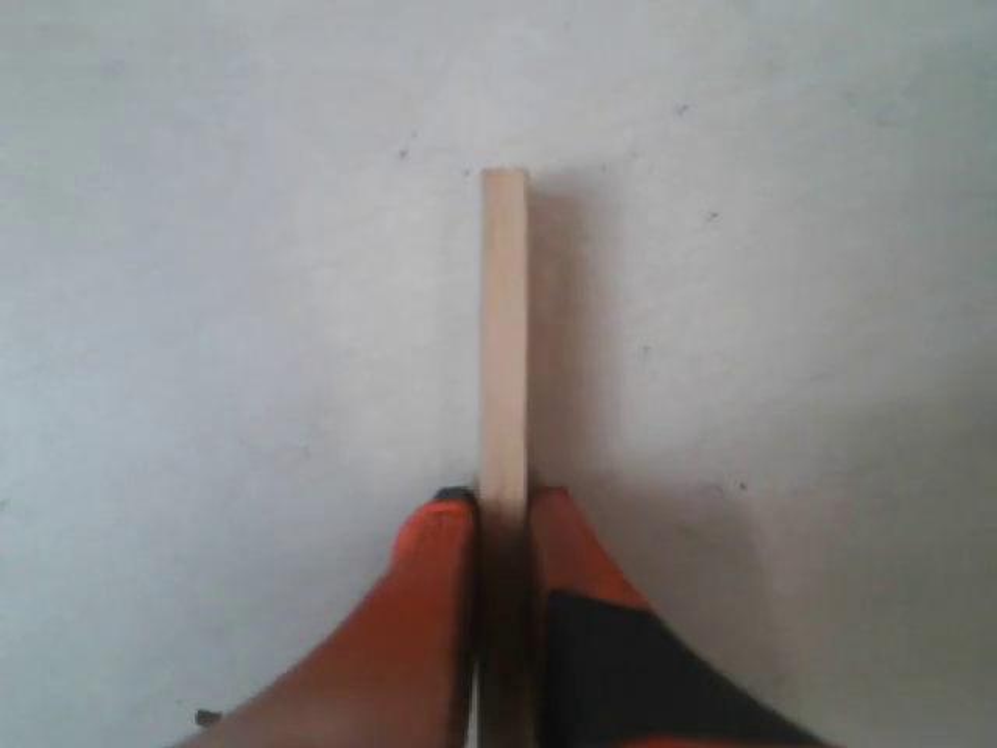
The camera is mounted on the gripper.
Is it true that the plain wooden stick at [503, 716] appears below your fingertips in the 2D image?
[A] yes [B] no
[A]

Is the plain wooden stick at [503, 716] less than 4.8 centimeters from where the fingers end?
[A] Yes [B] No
[A]

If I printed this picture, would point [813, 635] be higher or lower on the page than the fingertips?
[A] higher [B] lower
[B]

